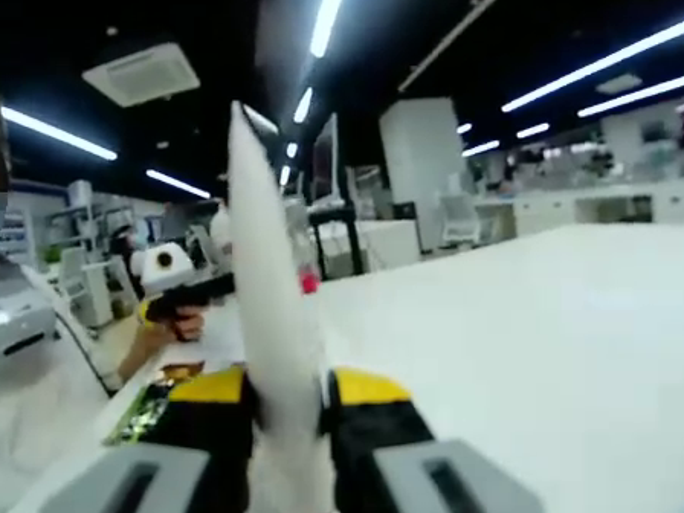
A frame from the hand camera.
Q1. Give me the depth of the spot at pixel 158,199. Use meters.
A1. 5.30 m.

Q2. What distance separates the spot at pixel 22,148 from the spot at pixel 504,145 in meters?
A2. 7.67 m.

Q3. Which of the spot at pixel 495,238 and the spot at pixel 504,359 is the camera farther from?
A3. The spot at pixel 495,238.

